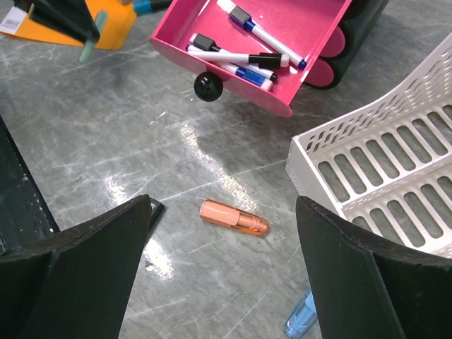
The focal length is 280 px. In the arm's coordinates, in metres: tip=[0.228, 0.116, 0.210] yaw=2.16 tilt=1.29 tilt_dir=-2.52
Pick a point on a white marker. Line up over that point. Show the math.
White marker: at (200, 40)
Where the gripper would land: (246, 250)
Gap right in the picture ≈ -0.039 m
Gap up in the picture ≈ 0.209 m
Picture right, in the arm's axes = (cos(yaw), sin(yaw)) = (cos(2.16), sin(2.16)) = (-0.556, 0.831)
Picture up, in the arm's axes = (-sin(yaw), cos(yaw)) = (-0.831, -0.556)
Move = gap right × picture right + gap up × picture up = -0.039 × (-0.556, 0.831) + 0.209 × (-0.831, -0.556) = (-0.152, -0.149) m
Goal = tip + move = (0.228, 0.116) + (-0.152, -0.149) = (0.076, -0.033) m
Distance to move = √((-0.152)² + (-0.149)²) = 0.213 m
Lined up before the move (within 0.02 m)? 0.213 ≥ 0.02, so no
